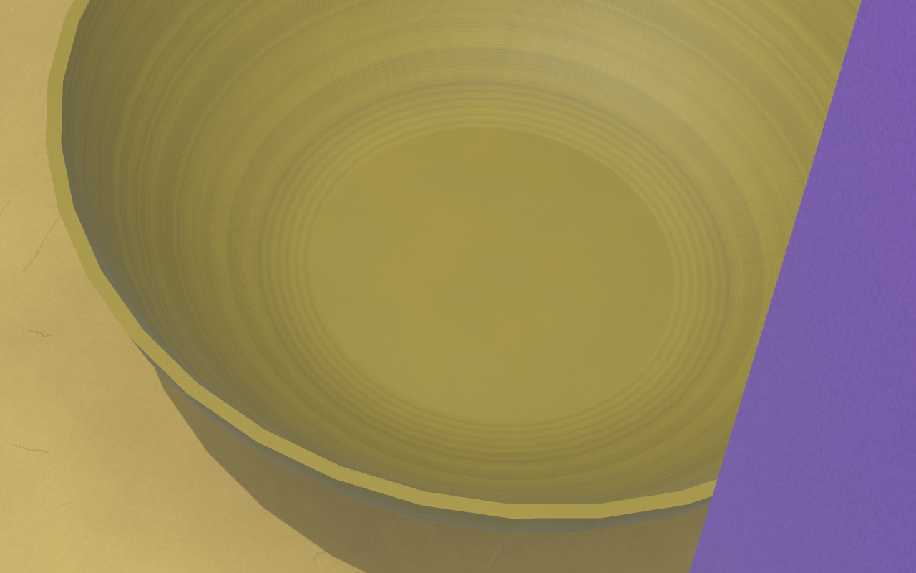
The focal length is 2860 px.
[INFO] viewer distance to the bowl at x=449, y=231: 62 cm.
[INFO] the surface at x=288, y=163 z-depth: 62 cm.
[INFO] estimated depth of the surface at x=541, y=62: 64 cm.
